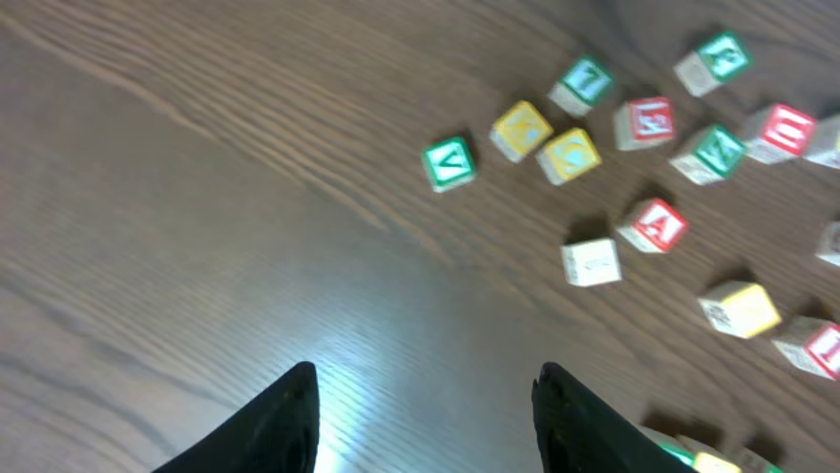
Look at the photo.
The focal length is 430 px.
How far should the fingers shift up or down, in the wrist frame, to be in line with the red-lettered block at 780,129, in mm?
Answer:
Up: 8 mm.
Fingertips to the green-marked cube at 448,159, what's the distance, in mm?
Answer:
238 mm.
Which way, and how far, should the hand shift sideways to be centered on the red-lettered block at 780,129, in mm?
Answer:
Right: 260 mm.
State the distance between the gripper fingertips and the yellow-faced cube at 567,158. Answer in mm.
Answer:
258 mm.
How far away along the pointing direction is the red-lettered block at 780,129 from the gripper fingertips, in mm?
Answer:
239 mm.
